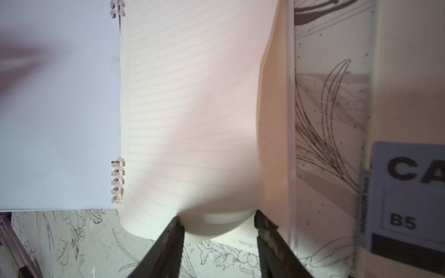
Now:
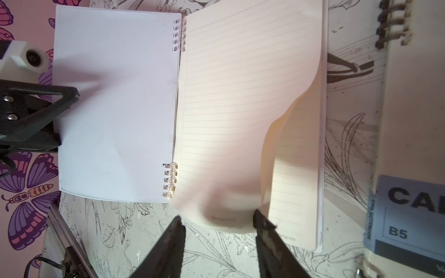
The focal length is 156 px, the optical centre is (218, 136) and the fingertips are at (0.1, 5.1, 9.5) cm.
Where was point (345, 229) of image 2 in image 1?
[331, 222]
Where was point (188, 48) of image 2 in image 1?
[128, 11]
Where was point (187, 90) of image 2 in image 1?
[130, 65]
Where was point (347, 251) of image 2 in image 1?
[334, 250]
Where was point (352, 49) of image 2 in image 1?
out of view
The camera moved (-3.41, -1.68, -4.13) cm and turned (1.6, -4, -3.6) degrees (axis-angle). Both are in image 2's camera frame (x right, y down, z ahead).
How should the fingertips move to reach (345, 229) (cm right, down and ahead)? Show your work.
In image 1: (331, 222)
Lens distortion: small, but non-square pixels can throw off triangulation
Depth ≈ 13.0 cm
Right of the camera ≈ 10.6 cm
Down from the camera ≈ 7.3 cm
From the fingertips = (right, down, depth) − fingertips = (10.6, 7.3, 13.0) − (0.1, 5.1, 9.5) = (10.5, 2.2, 3.5) cm
Between the fingers? no
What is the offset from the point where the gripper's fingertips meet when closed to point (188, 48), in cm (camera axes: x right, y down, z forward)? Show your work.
In image 1: (128, 11)
Lens distortion: small
Corrected for the turn = (128, 11) rotated by (-1.6, 4, 3.6) degrees = (151, 17)
Shift in x = 151 − 188 = -37 px
Pixels from centre = 151 − 218 = -67 px
Depth = (focal length × move right − pixels from centre × move ahead) / shift = (156 × (-3.41) − (-67) × (-4.13)) / (-37) = (-531.96 − 276.71) / (-37) = -808.67 / (-37) = 21.9 cm
Right of the camera ≈ -4.2 cm
Down from the camera ≈ -11.5 cm
From the fingertips = (right, down, depth) − fingertips = (-4.2, -11.5, 21.9) − (0.1, 5.1, 9.5) = (-4.3, -16.6, 12.4) cm
Between the fingers? no
